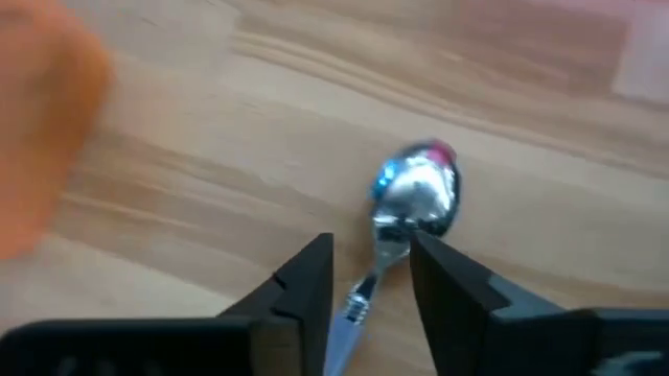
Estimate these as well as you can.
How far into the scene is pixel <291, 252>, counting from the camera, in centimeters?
About 15.1 cm
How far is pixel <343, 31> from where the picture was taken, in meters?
About 0.159 m
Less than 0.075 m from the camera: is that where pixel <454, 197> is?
No
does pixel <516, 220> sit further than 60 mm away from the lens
Yes
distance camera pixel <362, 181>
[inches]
About 5.9 in
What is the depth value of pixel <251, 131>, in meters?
About 0.158 m
